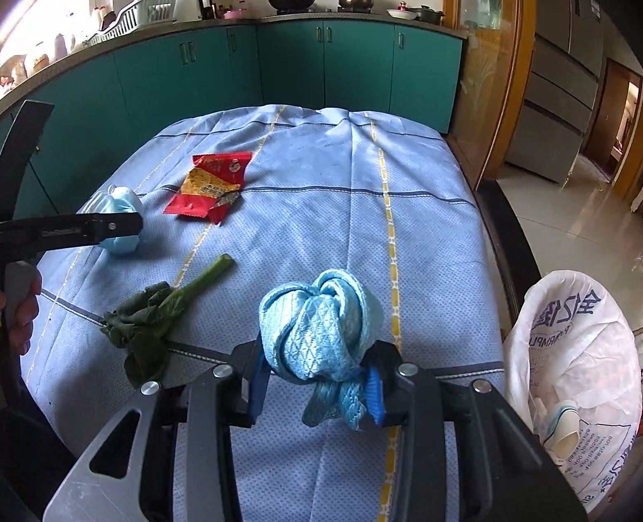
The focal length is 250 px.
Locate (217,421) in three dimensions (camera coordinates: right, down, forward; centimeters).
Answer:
(-2.8, 4.3, 5.3)

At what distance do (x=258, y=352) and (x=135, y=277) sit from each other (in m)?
0.155

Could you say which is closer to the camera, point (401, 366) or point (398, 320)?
point (401, 366)

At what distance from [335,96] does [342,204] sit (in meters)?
1.521

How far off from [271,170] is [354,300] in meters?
0.209

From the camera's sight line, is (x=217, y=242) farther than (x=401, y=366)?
Yes

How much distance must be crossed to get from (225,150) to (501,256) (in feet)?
3.213

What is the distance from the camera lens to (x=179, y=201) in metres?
0.209

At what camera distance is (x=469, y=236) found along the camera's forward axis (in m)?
0.189

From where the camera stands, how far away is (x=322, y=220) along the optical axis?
8.04 inches

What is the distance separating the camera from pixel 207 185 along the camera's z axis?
0.707ft

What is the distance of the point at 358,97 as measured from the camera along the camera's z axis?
134.6 cm

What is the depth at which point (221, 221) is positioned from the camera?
0.684ft

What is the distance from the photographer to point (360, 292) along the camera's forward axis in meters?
0.097

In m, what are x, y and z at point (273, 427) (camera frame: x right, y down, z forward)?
(-0.025, 0.086, 0.109)

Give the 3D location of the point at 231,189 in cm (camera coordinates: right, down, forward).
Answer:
(-8.8, -7.0, 23.2)

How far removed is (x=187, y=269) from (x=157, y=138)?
1.141 ft

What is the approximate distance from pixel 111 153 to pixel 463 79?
1753 mm

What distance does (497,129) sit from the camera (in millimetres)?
778

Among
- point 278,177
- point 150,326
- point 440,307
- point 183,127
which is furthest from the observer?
point 183,127

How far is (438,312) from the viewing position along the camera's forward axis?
151mm

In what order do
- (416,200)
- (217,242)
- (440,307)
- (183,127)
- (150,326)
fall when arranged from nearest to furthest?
(150,326) < (440,307) < (217,242) < (416,200) < (183,127)
